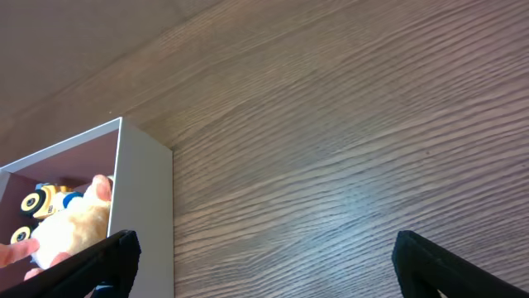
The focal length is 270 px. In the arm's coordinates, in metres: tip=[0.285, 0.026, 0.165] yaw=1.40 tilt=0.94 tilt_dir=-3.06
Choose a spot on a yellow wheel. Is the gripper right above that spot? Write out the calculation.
Yellow wheel: pixel (34, 201)
Going straight down, the gripper lands at: (325, 270)
Error right in the picture ~ -0.342 m
Error up in the picture ~ 0.077 m
Picture right, in the arm's axes = (cos(yaw), sin(yaw)) = (cos(1.40), sin(1.40)) = (0.170, 0.985)
Picture up, in the arm's axes = (-sin(yaw), cos(yaw)) = (-0.985, 0.170)
Move = error right * picture right + error up * picture up = -0.342 * (0.170, 0.985) + 0.077 * (-0.985, 0.170) = (-0.134, -0.324) m
Goal = tip + move = (0.285, 0.026) + (-0.134, -0.324) = (0.151, -0.298) m
Distance to move = sqrt((-0.134)**2 + (-0.324)**2) = 0.351 m
Lined up (within 0.02 m)? 0.351 >= 0.02, so no
